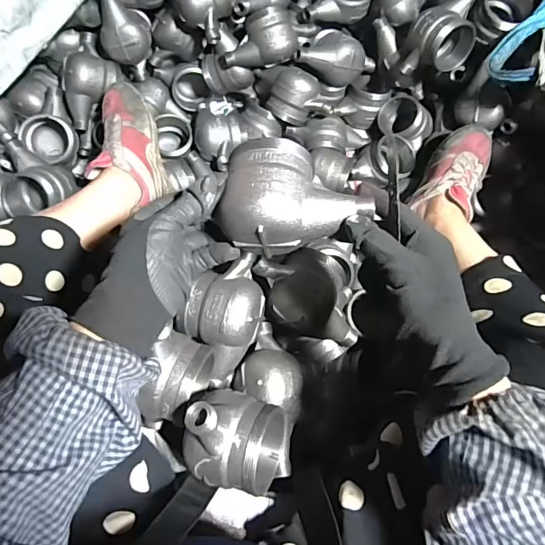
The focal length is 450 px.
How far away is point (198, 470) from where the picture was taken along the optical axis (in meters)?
0.435

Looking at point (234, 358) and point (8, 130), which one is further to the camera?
point (8, 130)

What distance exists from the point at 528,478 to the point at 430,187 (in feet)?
1.467

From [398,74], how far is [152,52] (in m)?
0.449

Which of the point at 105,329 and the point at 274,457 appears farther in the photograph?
the point at 274,457

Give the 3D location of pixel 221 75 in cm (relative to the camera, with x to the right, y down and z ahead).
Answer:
(-9.2, -35.4, 76.2)

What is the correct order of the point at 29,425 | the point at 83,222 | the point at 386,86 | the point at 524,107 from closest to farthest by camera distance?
the point at 29,425 → the point at 83,222 → the point at 524,107 → the point at 386,86

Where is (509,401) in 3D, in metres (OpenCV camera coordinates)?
(0.153, 0.081, 0.302)

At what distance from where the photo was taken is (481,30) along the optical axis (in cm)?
65.5

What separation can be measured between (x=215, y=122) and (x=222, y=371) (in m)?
0.432

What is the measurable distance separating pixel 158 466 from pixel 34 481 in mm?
206

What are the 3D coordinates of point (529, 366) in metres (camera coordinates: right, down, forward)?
(0.210, 0.075, 0.379)

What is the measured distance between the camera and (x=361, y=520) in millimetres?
397

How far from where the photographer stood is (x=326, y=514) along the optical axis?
0.411m

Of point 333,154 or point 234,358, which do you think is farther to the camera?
point 333,154

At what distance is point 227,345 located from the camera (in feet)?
1.620

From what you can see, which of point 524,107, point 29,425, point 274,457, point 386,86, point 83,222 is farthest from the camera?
point 386,86

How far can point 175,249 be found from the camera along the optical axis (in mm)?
346

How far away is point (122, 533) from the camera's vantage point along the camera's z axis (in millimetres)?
400

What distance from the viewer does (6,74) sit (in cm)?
64.2

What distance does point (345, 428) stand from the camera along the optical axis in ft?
1.825

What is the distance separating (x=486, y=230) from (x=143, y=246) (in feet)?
2.108

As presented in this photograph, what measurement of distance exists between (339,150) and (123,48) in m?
0.403
